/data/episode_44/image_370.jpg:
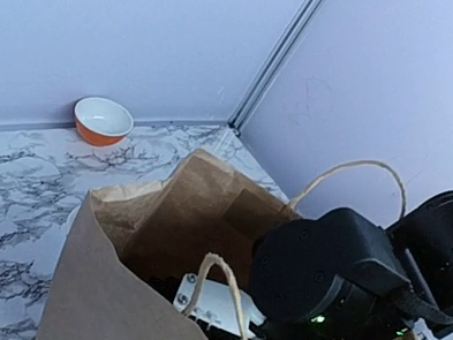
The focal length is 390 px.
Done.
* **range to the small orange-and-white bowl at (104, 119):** 75.3 centimetres
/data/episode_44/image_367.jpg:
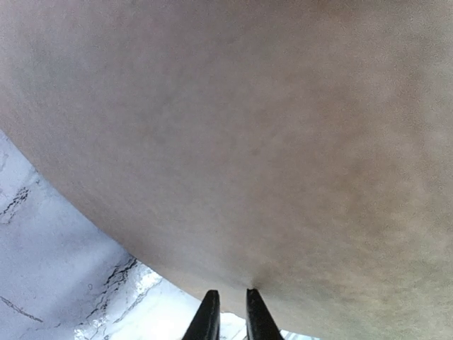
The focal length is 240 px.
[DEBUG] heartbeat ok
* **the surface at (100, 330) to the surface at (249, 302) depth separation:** 3.2 centimetres
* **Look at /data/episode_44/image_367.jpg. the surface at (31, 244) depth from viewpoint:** 9.9 centimetres
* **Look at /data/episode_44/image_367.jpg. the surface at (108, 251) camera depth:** 12.7 centimetres
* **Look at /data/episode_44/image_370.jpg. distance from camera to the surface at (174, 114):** 93.3 centimetres
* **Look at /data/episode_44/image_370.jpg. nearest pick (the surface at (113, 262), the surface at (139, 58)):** The surface at (113, 262)
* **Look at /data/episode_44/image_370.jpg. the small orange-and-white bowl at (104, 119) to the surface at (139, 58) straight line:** 13.9 centimetres
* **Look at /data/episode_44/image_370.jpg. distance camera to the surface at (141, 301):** 20.1 centimetres
